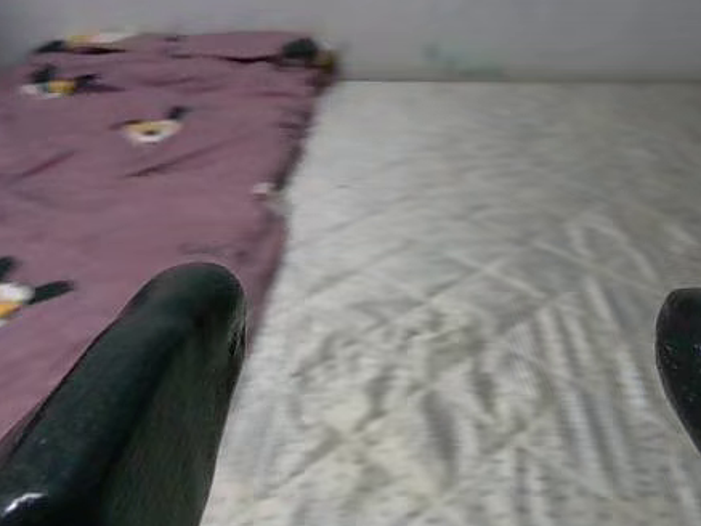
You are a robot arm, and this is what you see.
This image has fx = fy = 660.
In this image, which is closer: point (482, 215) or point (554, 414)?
Point (554, 414).

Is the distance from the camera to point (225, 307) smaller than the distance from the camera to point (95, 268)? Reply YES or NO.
YES.

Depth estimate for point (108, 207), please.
~85.9 centimeters.

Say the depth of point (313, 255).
~78.6 centimeters.

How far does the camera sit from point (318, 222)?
~85.2 centimeters.

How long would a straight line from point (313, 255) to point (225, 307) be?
~69.3 centimeters.

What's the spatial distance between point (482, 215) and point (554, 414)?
~35.6 centimeters.

